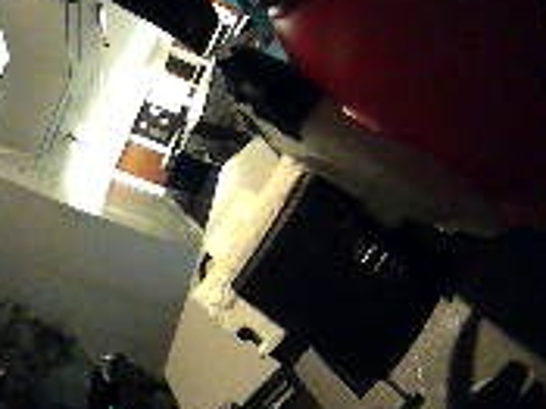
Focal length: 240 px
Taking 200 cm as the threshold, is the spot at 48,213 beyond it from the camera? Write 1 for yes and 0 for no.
0
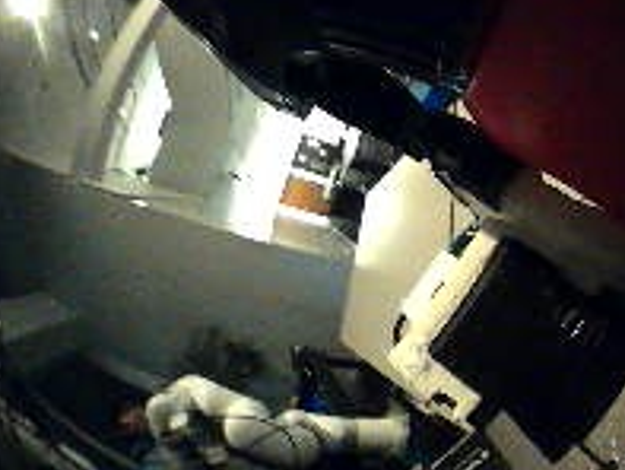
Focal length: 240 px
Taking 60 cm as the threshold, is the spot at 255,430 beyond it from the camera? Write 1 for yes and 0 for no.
0
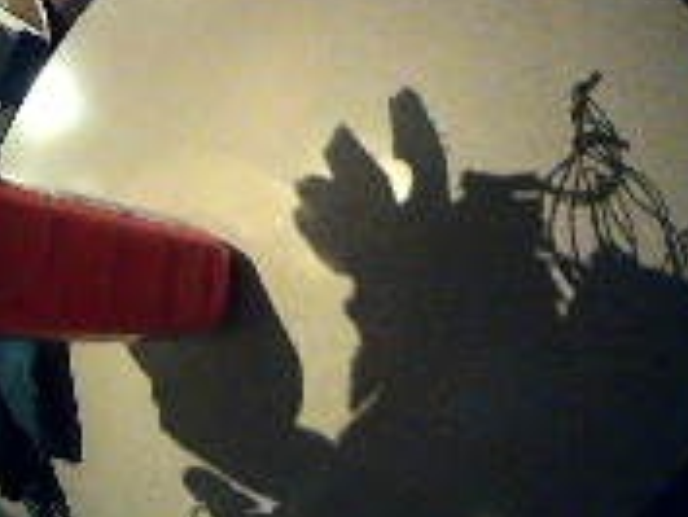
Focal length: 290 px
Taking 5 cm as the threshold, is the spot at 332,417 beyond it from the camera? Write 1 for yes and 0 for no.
1
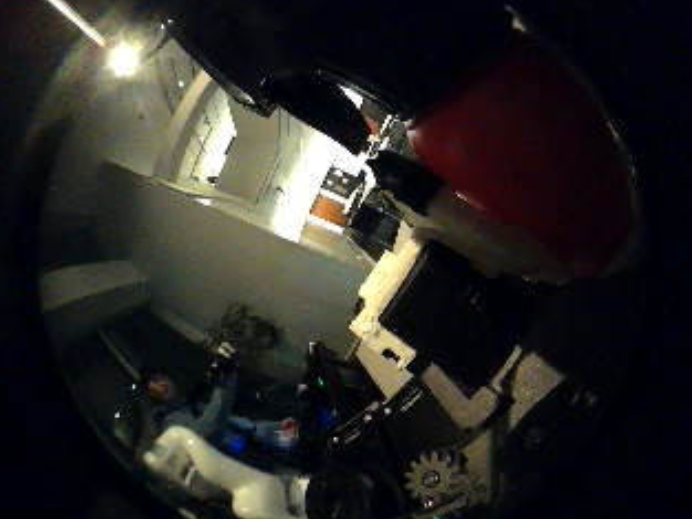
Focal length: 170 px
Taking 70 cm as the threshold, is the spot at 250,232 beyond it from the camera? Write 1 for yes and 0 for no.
1
